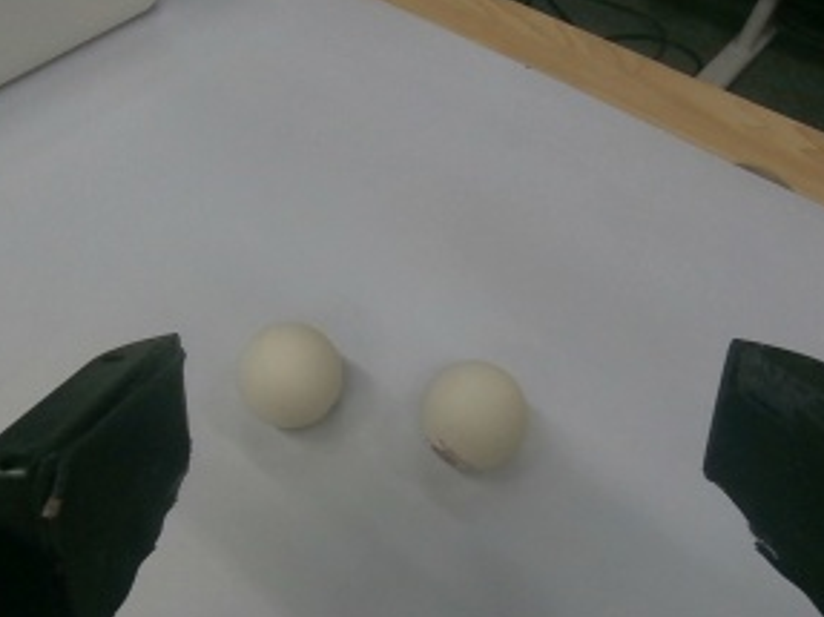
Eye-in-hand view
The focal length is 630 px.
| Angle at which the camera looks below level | 54° |
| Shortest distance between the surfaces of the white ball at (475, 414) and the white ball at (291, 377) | 3.1 centimetres |
